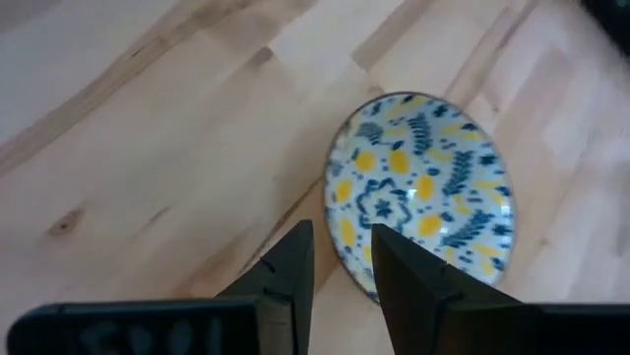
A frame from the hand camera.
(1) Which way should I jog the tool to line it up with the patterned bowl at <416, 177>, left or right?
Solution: To grasp the patterned bowl at <416, 177>, the jaws have to slide right.
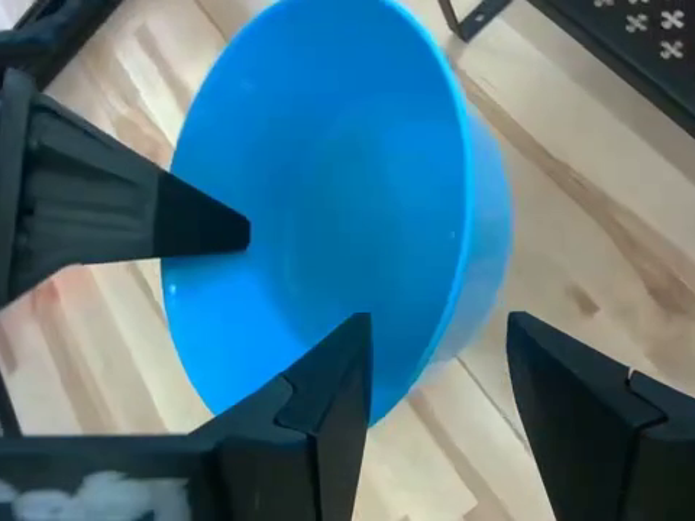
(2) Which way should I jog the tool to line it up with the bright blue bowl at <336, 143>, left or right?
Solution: To grasp the bright blue bowl at <336, 143>, the jaws have to slide left.
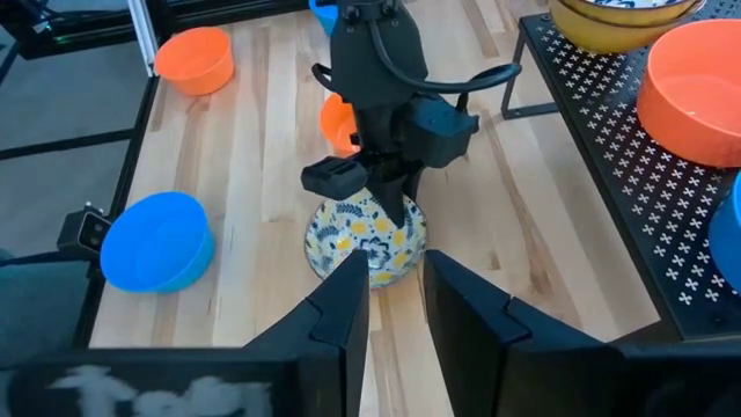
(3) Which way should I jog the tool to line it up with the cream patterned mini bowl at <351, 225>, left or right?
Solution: To grasp the cream patterned mini bowl at <351, 225>, the jaws have to slide left.
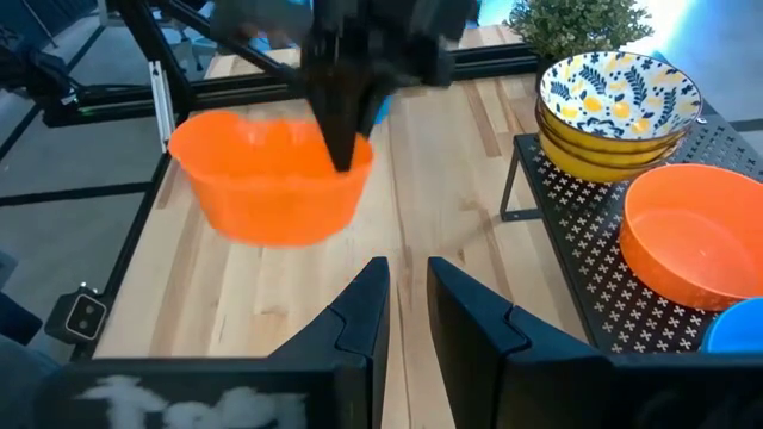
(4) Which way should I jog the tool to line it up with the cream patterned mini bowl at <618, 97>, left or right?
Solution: To grasp the cream patterned mini bowl at <618, 97>, the jaws have to slide right.
